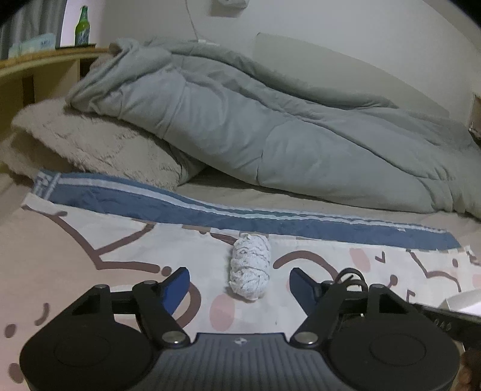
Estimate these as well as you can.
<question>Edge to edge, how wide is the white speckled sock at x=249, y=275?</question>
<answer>46 mm</answer>
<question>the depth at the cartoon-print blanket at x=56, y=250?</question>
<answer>229 mm</answer>
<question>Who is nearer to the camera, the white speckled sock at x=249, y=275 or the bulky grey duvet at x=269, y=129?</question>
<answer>the white speckled sock</answer>
